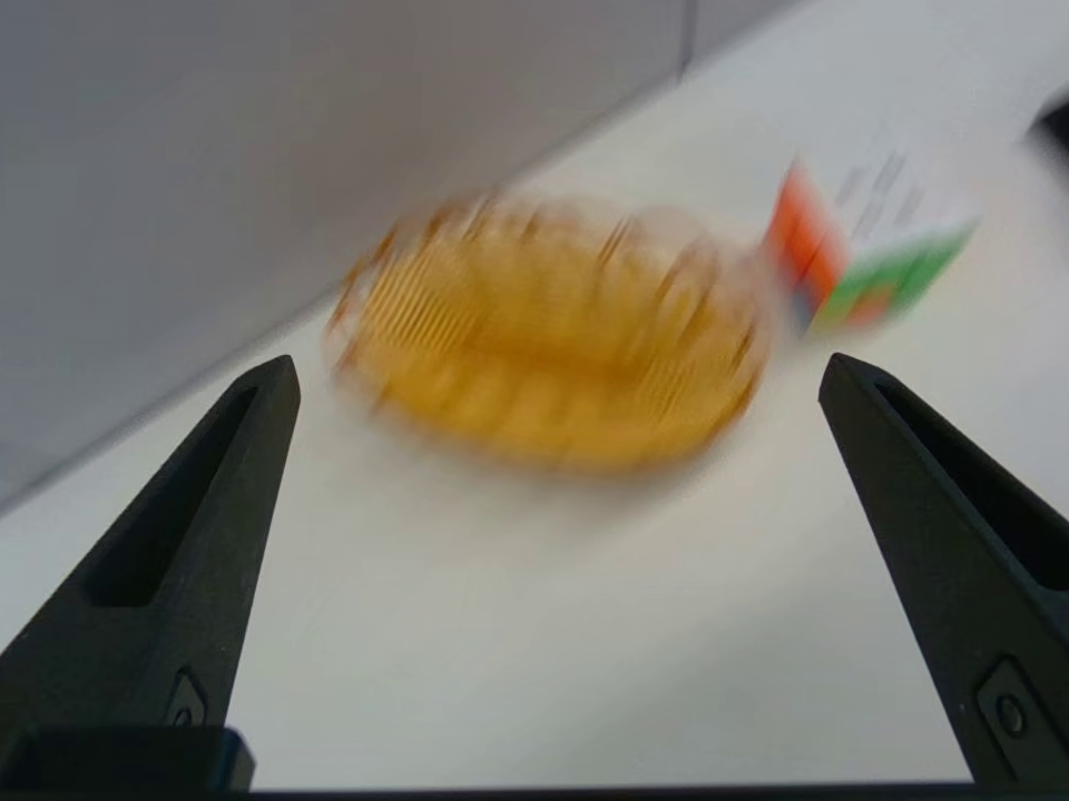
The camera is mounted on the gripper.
(1) How wide is the cube at pixel (x=873, y=224), so I know how far to open the claw?
Solution: It measures about 8.3 cm.
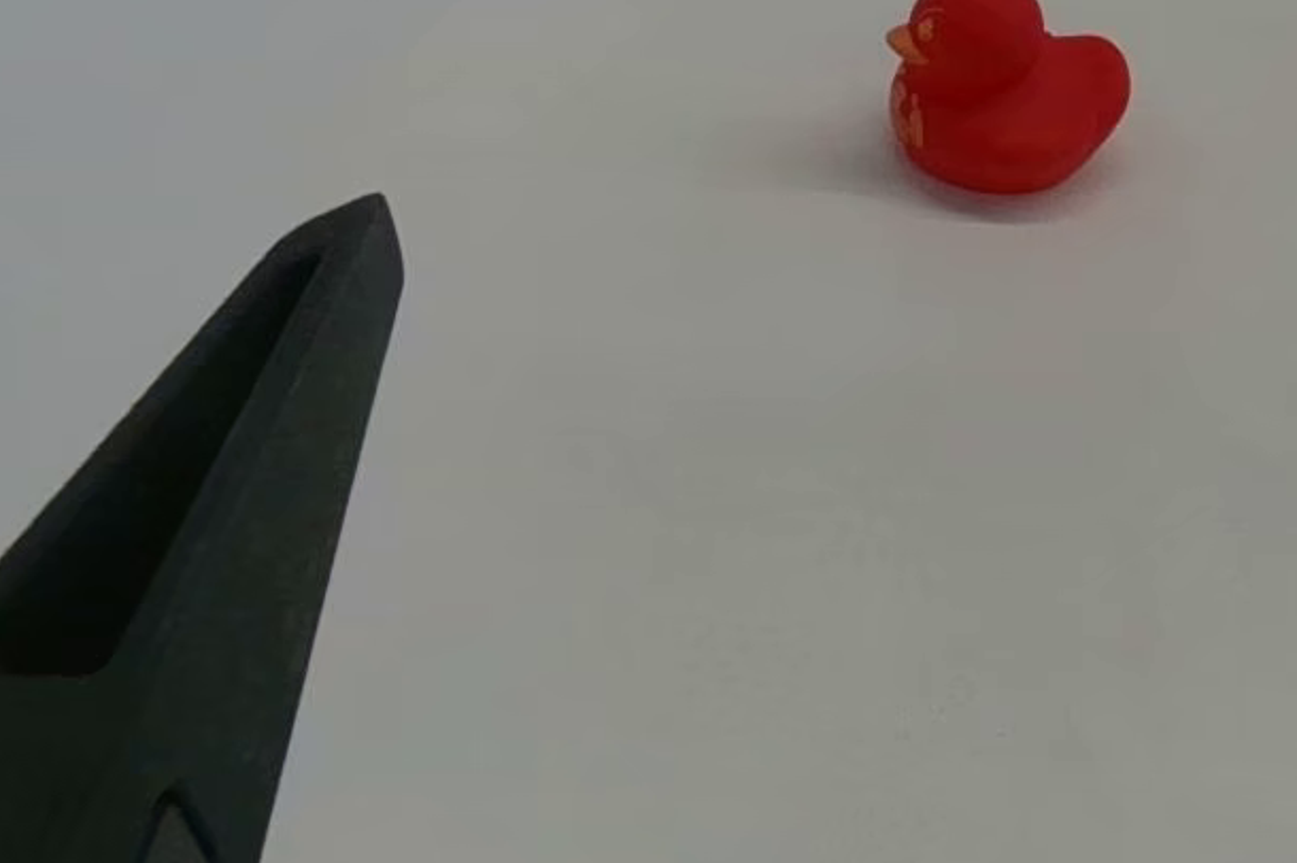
(2) How wide is the red duck at pixel (x=1004, y=103), so I know how far to open the claw?
Solution: It measures about 4.7 cm.
